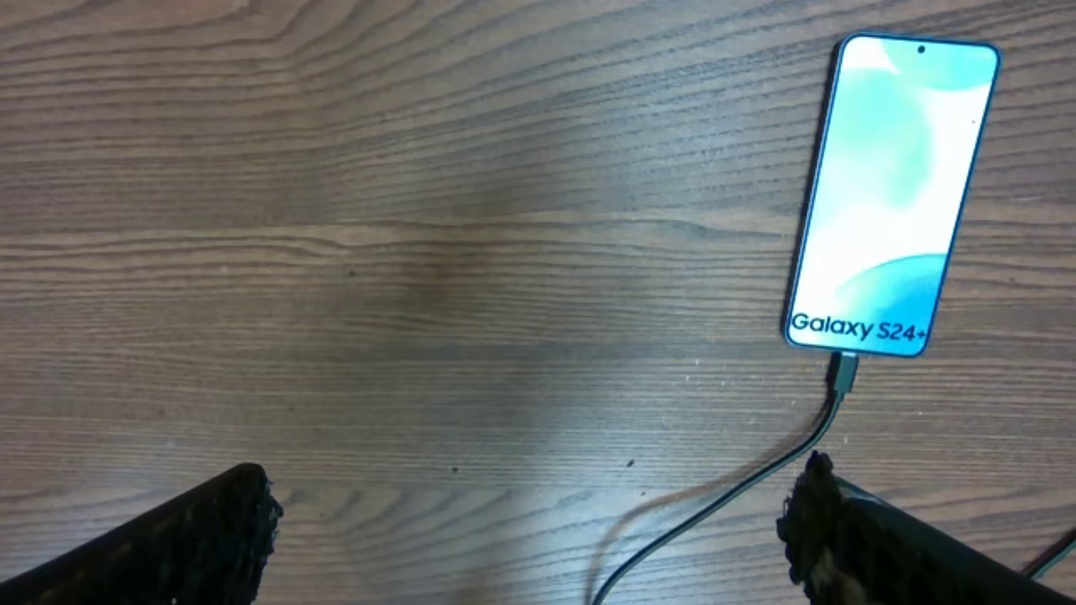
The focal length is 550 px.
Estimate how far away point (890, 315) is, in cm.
28.6
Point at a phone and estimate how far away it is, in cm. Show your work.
Location: (913, 83)
Edges: (860, 351), (922, 39)
Span in the image = sqrt((922 - 860)^2 + (351 - 39)^2) = 318 px
Physical span ≈ 15.6 cm
Depth = focal length * physical span / span in the image = 550 * 15.6 / 318 = 27.0 cm
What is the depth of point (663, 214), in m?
0.291
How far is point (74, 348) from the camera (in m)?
0.326
